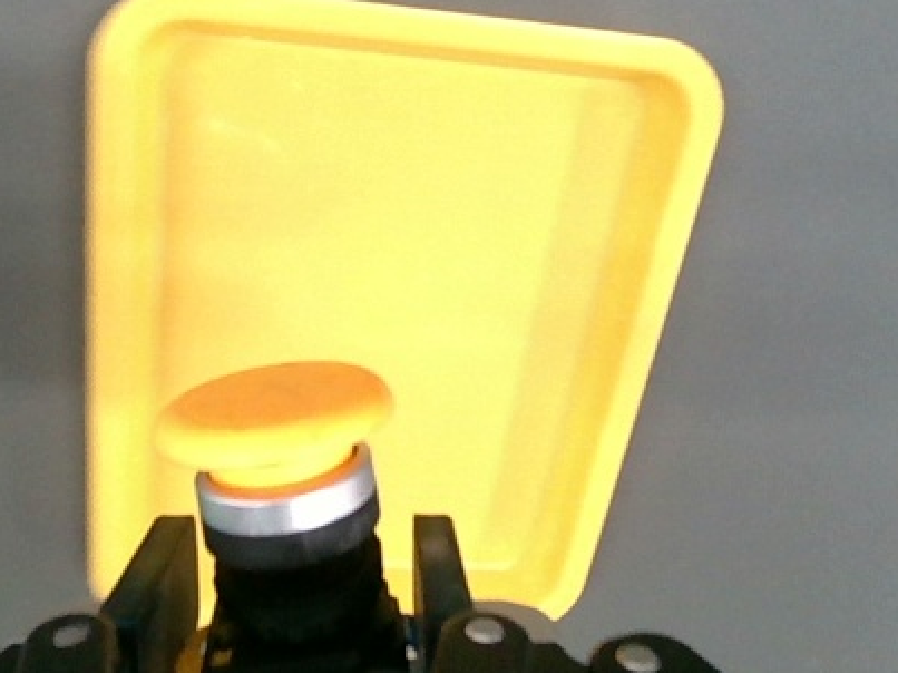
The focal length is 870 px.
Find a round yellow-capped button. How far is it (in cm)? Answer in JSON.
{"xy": [281, 424], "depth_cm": 13.2}
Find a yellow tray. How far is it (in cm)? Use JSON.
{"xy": [446, 201], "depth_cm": 40.7}
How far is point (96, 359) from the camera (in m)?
0.399
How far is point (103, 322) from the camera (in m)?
0.390
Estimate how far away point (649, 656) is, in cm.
10.6
